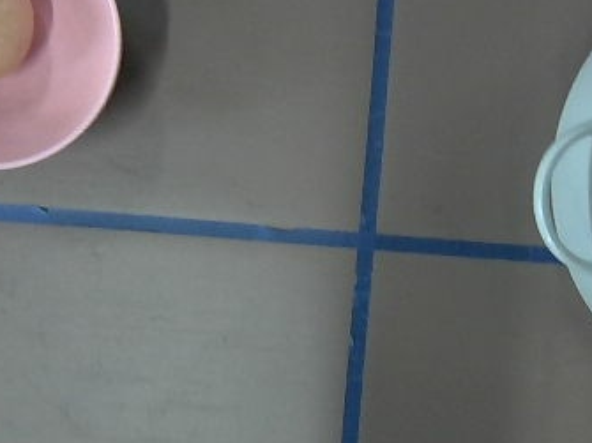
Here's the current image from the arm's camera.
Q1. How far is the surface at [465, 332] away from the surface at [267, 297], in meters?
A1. 0.119m.

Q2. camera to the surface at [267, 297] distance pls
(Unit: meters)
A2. 0.487m.

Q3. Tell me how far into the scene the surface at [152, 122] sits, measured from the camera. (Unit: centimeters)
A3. 48.1cm.

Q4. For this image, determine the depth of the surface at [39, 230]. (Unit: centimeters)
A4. 48.9cm.

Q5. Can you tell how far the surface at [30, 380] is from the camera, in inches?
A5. 19.6in.

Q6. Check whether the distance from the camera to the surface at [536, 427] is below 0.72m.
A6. Yes.

